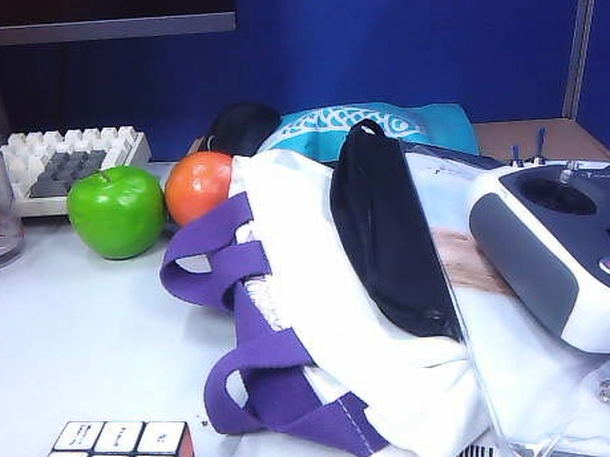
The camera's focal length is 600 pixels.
Identify the one closer to the camera: pixel (471, 396) or pixel (275, 117). Pixel (471, 396).
Estimate the true distance between the purple-handled cloth bag located at (330, 330) and pixel (72, 388). 6.7 inches.
What depth would a depth sensor at the camera report for pixel (77, 245)? 22.0 inches.
Which is further into the scene, pixel (320, 427) or pixel (72, 388)? Pixel (72, 388).
Depth estimate for pixel (495, 412), please. 11.3 inches.
Report the point-to-point distance between pixel (77, 245) and pixel (495, 412). 16.2 inches.
What is the Euclidean distance between pixel (275, 117) and pixel (281, 25)? 4.3 inches.
How far do you reckon pixel (471, 396) is from pixel (320, 427)? 3.1 inches.
